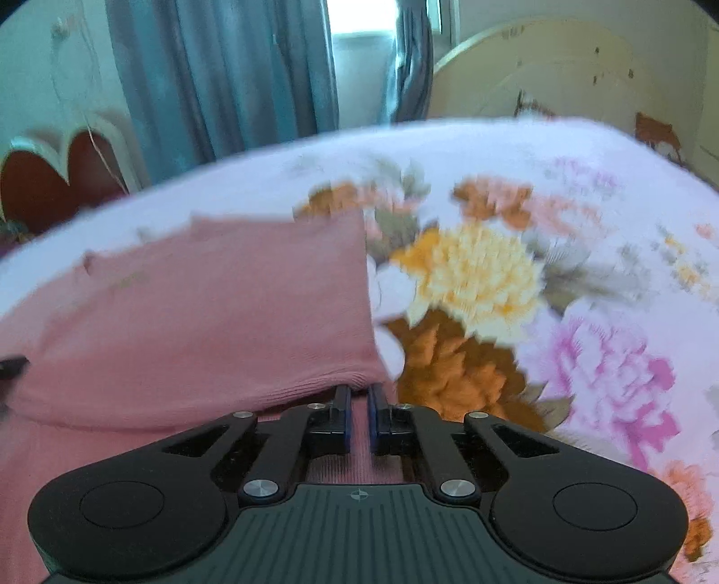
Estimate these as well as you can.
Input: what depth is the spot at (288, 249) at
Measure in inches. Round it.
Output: Its depth is about 11in.
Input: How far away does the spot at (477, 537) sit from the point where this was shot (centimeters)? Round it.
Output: The spot at (477, 537) sits about 4cm away.
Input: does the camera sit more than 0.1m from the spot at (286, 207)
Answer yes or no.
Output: yes
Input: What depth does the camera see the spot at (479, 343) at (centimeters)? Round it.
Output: Estimated at 19cm.
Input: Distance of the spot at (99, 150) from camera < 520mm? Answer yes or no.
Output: no
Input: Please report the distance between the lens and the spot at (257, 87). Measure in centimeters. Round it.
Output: Its depth is about 100cm.
